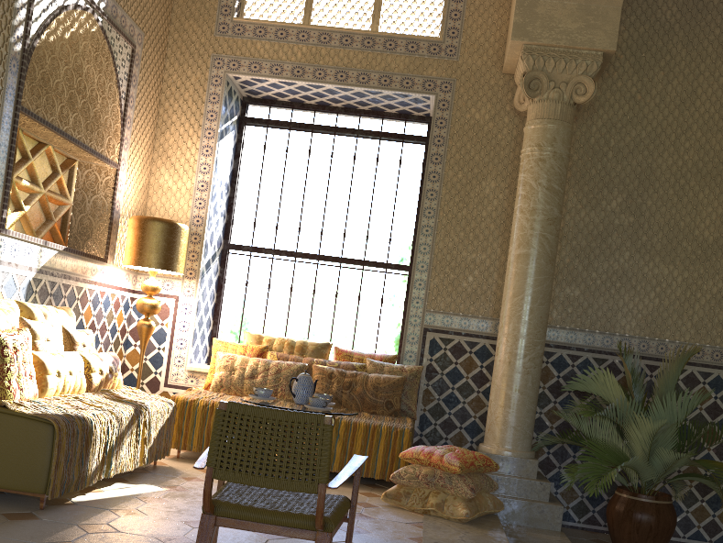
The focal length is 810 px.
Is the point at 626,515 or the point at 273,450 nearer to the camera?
the point at 273,450

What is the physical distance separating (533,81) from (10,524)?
7.34 meters

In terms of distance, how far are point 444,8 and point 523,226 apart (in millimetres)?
3430

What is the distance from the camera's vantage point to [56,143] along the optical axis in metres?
8.81

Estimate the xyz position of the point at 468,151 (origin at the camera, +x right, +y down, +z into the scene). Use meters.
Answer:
(1.40, -1.55, 10.74)

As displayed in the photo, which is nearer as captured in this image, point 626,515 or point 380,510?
point 380,510

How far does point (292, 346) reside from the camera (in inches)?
410

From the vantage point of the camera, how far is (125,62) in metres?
9.94

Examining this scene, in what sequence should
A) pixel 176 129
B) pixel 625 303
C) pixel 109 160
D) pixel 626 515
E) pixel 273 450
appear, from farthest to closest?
pixel 176 129, pixel 625 303, pixel 109 160, pixel 626 515, pixel 273 450

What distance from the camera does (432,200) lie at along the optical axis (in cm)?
1073

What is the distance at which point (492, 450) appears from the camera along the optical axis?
9432 mm

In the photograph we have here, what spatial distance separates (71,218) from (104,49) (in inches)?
75.7

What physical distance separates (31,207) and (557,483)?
23.2ft

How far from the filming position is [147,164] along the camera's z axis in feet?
36.0

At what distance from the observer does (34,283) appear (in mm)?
8235

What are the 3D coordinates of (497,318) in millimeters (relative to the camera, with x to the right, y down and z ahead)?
(1757, 614, 10492)

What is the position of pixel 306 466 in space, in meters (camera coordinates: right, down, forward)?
(-0.29, 1.01, 4.14)

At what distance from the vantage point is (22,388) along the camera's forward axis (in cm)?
653

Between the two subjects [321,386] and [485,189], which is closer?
[321,386]

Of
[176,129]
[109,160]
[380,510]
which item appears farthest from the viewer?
[176,129]

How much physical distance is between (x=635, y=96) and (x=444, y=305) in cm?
361

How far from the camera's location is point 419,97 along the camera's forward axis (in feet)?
36.3

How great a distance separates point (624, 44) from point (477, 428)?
5.29 metres
